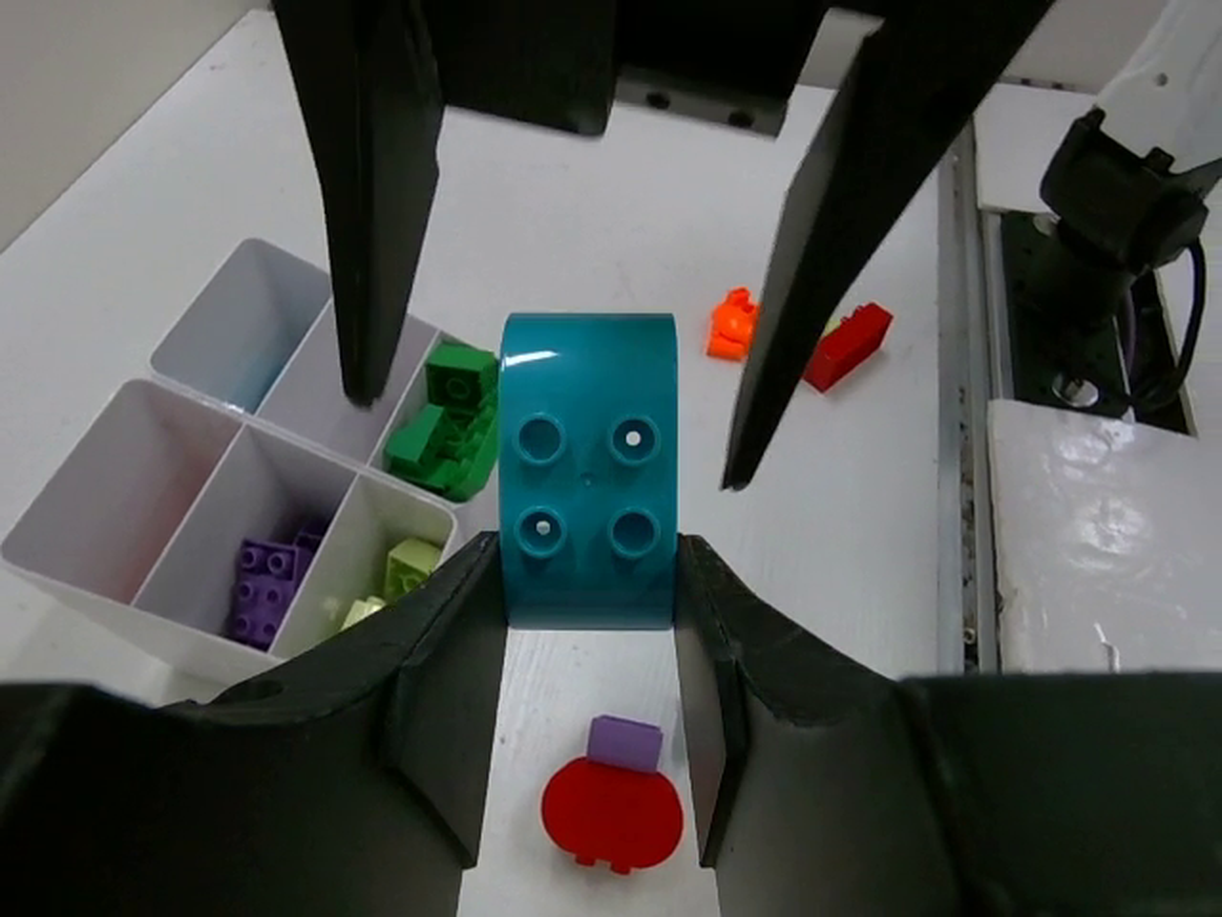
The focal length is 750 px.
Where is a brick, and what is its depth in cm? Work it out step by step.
Position in the image: (587, 478)
Edge pixels: (587, 314), (587, 629)
Apparent size = 629 - 314 = 315 px
Real size: about 5.9 cm
Depth = focal length * real size / apparent size = 750 * 5.9 / 315 = 14.0 cm
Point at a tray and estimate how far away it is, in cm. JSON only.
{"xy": [115, 554], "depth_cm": 33.6}
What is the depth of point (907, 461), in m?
0.47
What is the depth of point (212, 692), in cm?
38.5
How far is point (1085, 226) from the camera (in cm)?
45.4
